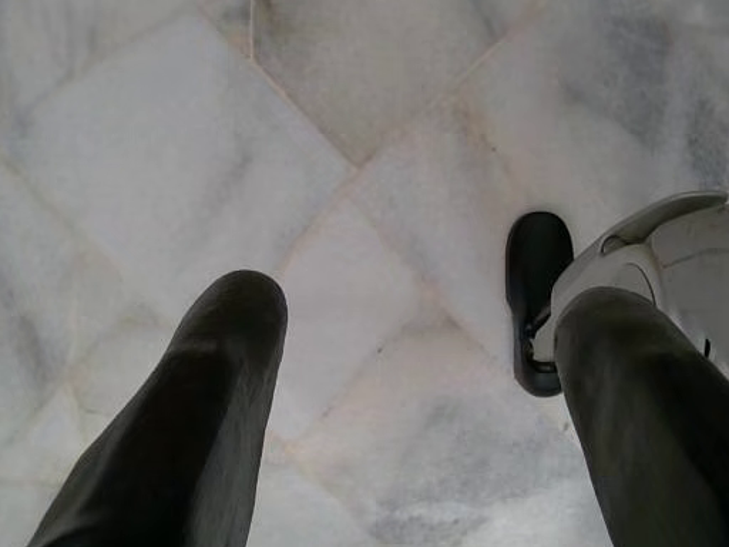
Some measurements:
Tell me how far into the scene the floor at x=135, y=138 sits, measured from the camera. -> about 648 mm
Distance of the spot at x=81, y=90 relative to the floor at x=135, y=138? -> about 81 mm
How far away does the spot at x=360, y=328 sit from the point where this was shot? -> about 632 mm
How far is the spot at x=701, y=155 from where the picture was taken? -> about 563 mm
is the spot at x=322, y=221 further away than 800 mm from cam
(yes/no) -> no
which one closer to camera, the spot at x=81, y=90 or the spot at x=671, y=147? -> the spot at x=671, y=147
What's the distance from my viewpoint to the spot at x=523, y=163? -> about 588 mm
